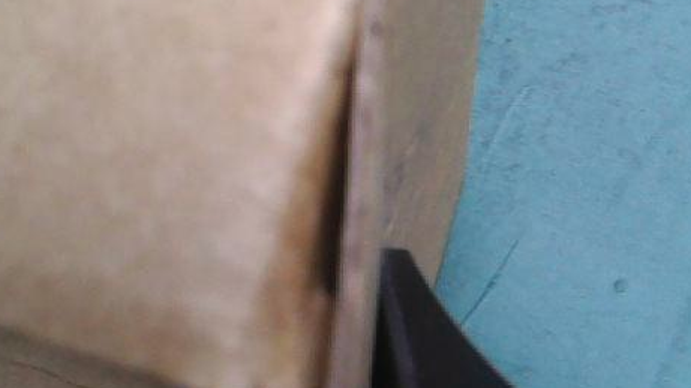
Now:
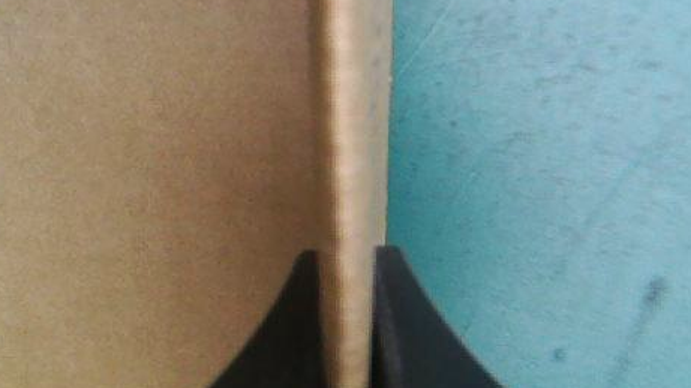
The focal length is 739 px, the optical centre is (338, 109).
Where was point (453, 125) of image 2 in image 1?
[507, 42]
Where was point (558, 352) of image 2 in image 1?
[618, 285]
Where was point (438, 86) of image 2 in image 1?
[494, 7]
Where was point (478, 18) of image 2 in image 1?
out of view
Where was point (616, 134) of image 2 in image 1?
[674, 61]
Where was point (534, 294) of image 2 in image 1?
[590, 217]
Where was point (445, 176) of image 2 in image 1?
[497, 89]
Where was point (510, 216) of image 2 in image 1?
[564, 134]
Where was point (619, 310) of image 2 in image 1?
[687, 243]
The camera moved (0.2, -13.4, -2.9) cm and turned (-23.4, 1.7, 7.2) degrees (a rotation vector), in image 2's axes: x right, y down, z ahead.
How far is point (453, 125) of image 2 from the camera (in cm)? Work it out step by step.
Match in image 1: (507, 42)
Lens distortion: small
Without the rotation = (507, 42) rotated by (23.4, -1.7, -7.2) degrees = (474, -315)
Shift in y = -315 - 125 = -440 px
Pixels from centre = -315 - 109 = -424 px
Depth = (focal length * move down - pixels from centre * move ahead) / shift = (739 * (-13.4) - (-424) * (-2.9)) / (-440) = (-9902.6 - 1229.6) / (-440) = -11132.2 / (-440) = 25.3 cm
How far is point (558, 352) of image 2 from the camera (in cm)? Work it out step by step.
Match in image 1: (618, 285)
Lens distortion: small
Without the rotation = (618, 285) rotated by (23.4, -1.7, -7.2) degrees = (593, -56)
Shift in y = -56 - 352 = -408 px
Pixels from centre = -56 - 109 = -165 px
Depth = (focal length * move down - pixels from centre * move ahead) / shift = (739 * (-13.4) - (-165) * (-2.9)) / (-408) = (-9902.6 - 478.5) / (-408) = -10381.1 / (-408) = 25.4 cm
